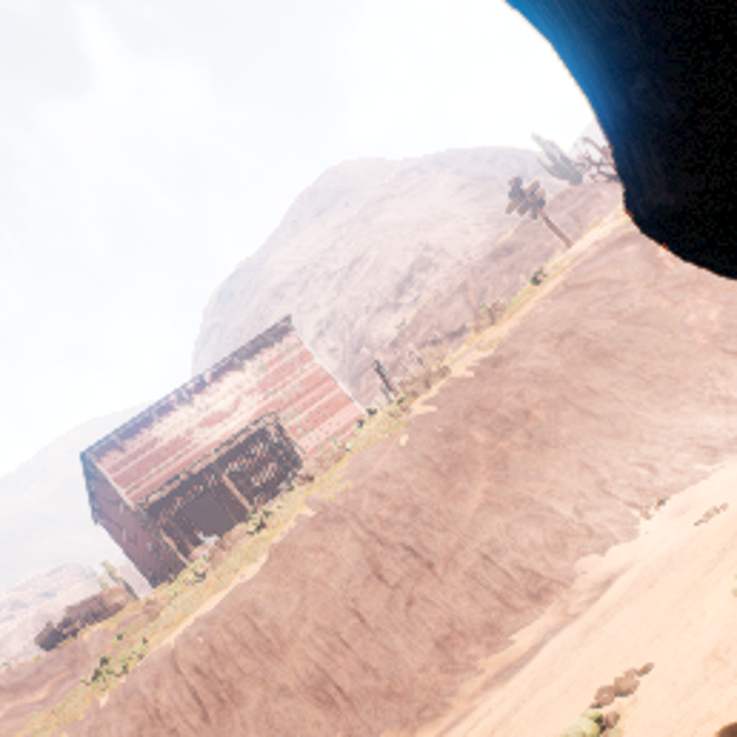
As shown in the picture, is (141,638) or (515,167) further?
(515,167)

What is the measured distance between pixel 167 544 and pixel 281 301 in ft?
145

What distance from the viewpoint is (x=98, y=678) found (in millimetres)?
19030

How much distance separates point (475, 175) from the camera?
78145 mm

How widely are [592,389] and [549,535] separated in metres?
3.72

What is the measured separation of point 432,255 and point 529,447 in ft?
160

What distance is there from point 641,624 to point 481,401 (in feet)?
35.1

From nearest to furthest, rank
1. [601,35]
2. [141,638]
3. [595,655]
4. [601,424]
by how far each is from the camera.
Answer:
[601,35], [595,655], [601,424], [141,638]

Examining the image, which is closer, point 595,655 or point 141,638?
point 595,655

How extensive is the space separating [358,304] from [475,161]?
19.1m

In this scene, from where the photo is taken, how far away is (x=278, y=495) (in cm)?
3355

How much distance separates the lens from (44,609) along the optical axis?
64.0 metres

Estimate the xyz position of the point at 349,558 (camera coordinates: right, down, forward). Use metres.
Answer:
(-0.36, 3.76, 17.46)

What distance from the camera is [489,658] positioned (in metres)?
15.0

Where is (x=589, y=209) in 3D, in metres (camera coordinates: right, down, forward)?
(11.95, -7.90, 53.13)

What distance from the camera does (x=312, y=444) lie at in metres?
37.0

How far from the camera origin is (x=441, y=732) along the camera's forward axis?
13.0 metres

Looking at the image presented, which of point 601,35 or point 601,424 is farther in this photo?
point 601,424

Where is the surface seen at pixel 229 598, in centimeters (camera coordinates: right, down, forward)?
(-280, 470, 1791)

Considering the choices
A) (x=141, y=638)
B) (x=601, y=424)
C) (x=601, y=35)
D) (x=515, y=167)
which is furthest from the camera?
(x=515, y=167)

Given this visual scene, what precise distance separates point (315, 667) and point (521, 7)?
15992mm

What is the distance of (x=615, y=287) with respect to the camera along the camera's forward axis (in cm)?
2194

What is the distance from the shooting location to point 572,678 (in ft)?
31.5
